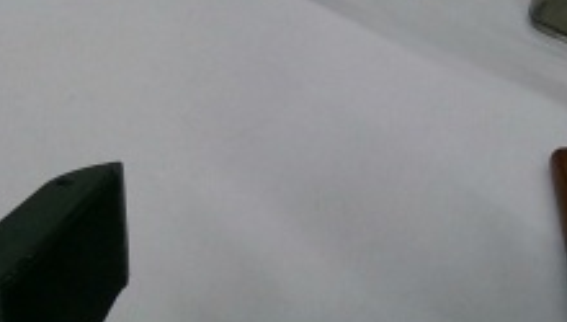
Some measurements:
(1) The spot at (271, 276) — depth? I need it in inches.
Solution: 5.7 in
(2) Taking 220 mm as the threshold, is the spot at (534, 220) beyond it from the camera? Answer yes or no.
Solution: No
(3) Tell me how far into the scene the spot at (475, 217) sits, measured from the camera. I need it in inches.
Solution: 5.9 in
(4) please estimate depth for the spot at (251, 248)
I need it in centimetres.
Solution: 15.3 cm
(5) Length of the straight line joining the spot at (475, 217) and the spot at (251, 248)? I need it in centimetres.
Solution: 6.1 cm
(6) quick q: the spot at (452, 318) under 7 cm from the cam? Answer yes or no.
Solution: No
